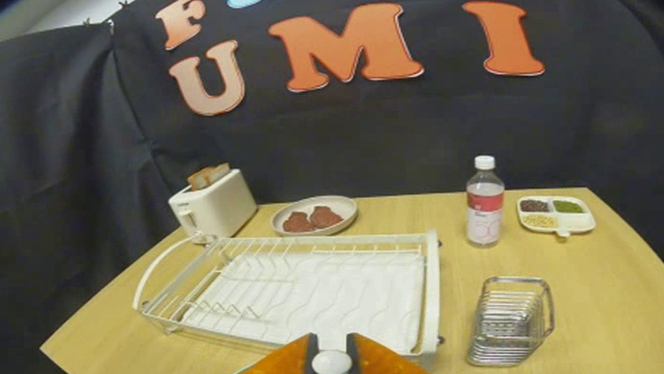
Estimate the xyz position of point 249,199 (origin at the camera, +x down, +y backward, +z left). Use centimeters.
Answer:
(3.0, -74.1, 21.4)

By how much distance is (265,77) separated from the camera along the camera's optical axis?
2.349ft

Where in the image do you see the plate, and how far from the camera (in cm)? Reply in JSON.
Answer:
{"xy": [332, 206], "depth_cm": 69.6}

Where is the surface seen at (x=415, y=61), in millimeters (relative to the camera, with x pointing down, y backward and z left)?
(-290, -596, -189)

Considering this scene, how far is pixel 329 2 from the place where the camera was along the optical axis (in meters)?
0.587

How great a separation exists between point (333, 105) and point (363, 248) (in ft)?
1.190

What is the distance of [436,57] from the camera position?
579 mm

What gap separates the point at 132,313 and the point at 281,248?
354 millimetres

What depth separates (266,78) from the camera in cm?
71.7

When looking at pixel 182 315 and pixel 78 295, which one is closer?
pixel 182 315

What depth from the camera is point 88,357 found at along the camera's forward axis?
33.9cm

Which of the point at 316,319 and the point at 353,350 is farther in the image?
the point at 316,319

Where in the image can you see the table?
[620, 323]

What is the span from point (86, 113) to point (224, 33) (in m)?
0.558

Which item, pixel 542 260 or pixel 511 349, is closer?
pixel 511 349

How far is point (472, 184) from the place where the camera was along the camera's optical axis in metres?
0.423

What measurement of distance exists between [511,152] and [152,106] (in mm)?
1102

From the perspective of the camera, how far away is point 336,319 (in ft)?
1.212

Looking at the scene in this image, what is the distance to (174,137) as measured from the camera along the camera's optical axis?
878 millimetres
